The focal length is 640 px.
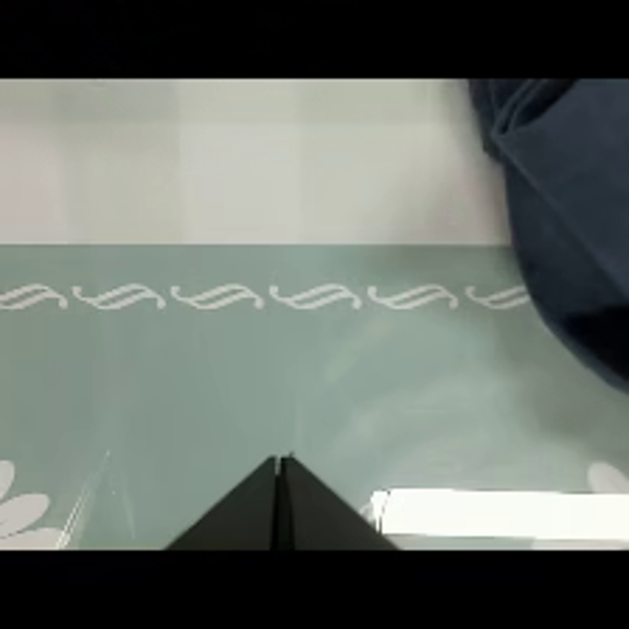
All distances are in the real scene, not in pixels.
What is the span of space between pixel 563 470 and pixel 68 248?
21.7 centimetres

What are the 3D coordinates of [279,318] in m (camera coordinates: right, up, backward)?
(0.002, 0.012, -0.245)

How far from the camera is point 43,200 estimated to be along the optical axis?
225 millimetres

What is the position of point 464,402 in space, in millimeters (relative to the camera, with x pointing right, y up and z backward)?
(78, -22, -260)

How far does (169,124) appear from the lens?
215 mm

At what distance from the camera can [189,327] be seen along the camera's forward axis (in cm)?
24.6

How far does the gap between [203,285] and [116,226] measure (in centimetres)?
3.7

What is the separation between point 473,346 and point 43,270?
0.165 metres

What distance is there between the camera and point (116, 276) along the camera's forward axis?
9.33 inches

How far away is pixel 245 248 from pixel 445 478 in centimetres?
13.0

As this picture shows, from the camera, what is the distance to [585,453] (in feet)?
0.879

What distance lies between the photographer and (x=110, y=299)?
0.789ft

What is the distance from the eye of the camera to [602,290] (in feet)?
0.773

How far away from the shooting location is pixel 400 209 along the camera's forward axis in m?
0.228

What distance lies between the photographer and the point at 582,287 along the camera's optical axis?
0.236 meters

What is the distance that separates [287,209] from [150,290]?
0.059m

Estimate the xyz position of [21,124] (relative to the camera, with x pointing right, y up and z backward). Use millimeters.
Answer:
(-84, 75, -214)

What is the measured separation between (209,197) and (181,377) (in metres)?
0.072
